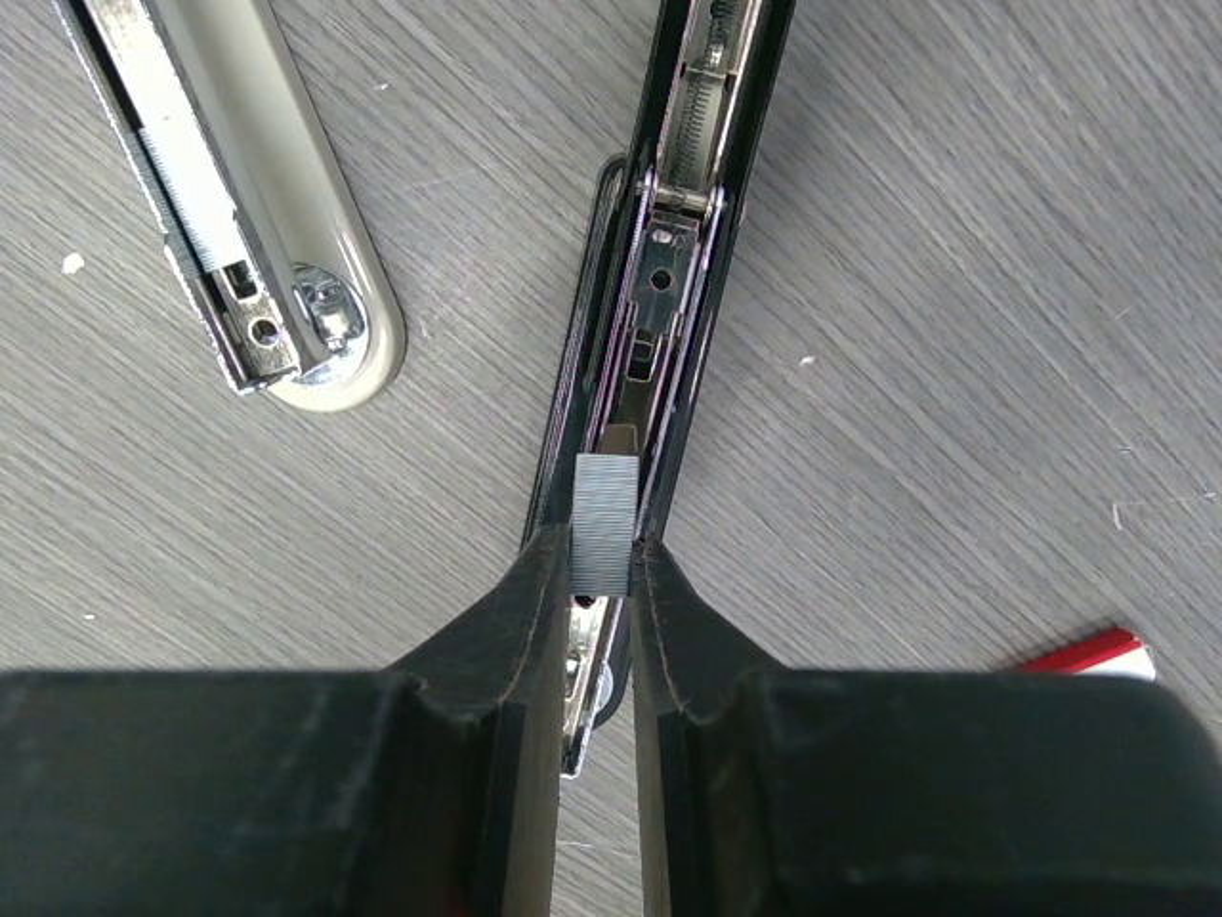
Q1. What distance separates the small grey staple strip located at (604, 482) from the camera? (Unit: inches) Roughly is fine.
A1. 6 in

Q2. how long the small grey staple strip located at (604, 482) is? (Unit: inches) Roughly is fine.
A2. 1 in

